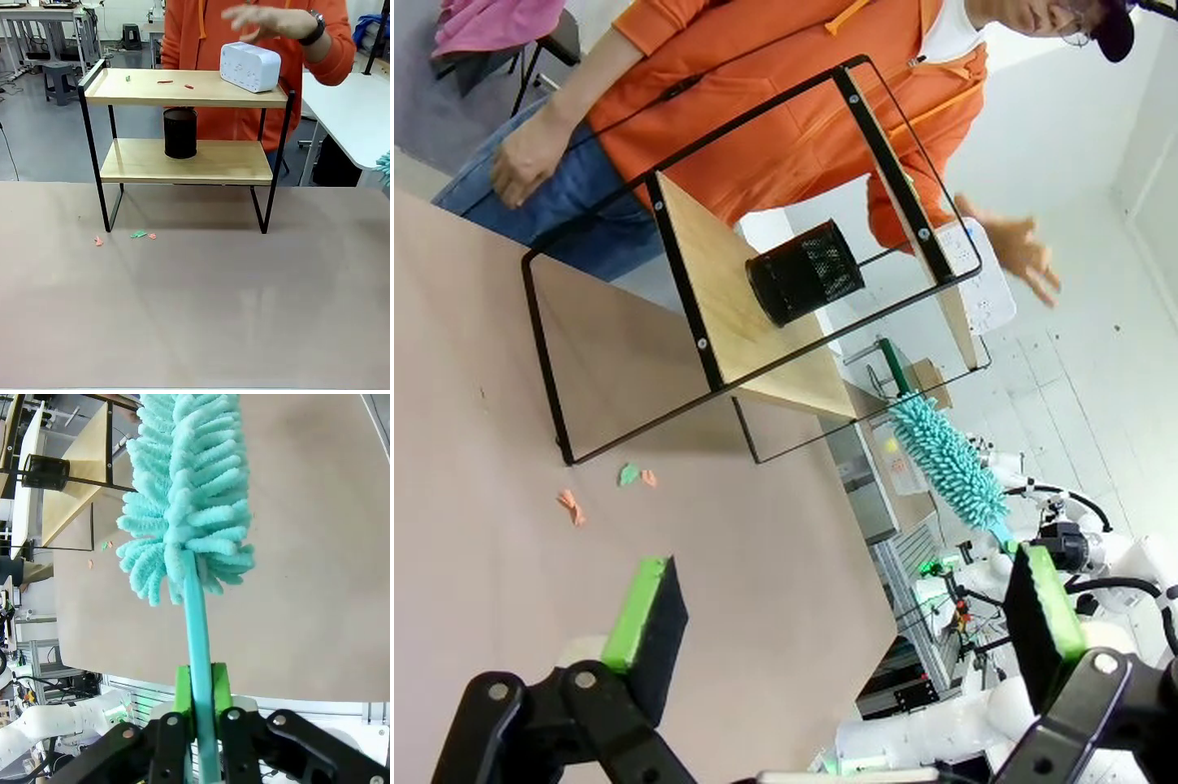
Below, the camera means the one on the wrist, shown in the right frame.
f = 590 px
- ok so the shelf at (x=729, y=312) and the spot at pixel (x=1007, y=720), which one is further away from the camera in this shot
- the spot at pixel (x=1007, y=720)
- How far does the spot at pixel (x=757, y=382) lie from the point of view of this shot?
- 481 mm
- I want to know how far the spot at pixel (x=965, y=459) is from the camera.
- 986 mm
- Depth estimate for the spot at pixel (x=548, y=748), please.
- 87 mm
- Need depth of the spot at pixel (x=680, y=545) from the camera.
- 572 mm
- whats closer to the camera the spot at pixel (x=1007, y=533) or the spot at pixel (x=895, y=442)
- the spot at pixel (x=1007, y=533)
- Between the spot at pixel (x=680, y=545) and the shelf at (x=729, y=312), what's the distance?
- 238 mm
